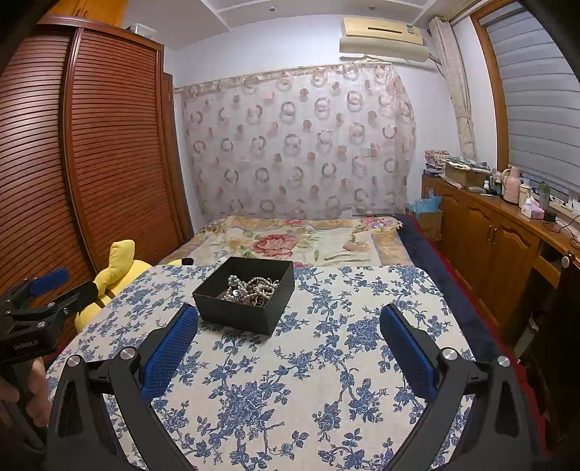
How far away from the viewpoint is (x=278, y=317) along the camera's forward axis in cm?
33.3

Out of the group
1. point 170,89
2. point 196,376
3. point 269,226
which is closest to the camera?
point 196,376

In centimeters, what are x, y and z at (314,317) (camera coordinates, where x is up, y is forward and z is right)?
(-11.4, 33.4, 3.9)

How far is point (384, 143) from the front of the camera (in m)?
1.828

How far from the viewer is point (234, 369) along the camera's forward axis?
0.829ft

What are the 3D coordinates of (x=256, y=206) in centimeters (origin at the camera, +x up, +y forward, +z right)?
(39.8, 227.8, -33.3)

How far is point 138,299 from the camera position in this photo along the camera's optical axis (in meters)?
0.399

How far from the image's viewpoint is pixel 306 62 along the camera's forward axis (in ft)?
5.286

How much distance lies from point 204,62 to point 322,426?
2.791 metres

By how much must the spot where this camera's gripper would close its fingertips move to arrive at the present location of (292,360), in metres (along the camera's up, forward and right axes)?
(-0.114, 0.134, 0.003)

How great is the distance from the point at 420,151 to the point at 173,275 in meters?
2.318

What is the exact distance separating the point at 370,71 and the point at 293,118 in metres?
0.922

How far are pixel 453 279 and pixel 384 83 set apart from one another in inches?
74.40

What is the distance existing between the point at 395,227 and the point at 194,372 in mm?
1321

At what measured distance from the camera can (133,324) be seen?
326 millimetres

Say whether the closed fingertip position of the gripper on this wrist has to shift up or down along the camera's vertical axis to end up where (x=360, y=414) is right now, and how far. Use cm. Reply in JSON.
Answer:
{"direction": "down", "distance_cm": 14.5}

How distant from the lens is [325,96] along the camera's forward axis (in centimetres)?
173.9

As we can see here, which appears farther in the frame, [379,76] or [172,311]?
[379,76]

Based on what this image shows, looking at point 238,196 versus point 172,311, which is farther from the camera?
point 238,196

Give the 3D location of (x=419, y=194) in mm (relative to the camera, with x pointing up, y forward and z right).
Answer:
(527, 1996, 1353)

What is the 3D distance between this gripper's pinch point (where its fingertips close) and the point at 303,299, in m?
0.257

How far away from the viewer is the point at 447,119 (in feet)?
5.211

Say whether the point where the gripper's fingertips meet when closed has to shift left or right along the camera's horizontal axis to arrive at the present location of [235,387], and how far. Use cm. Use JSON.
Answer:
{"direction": "left", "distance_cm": 6.7}

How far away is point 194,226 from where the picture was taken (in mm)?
2388

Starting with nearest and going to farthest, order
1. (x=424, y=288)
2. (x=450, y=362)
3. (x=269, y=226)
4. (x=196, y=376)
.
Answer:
(x=450, y=362)
(x=196, y=376)
(x=424, y=288)
(x=269, y=226)

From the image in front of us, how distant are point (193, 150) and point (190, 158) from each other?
10.1 centimetres

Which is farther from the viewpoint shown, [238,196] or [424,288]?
[238,196]
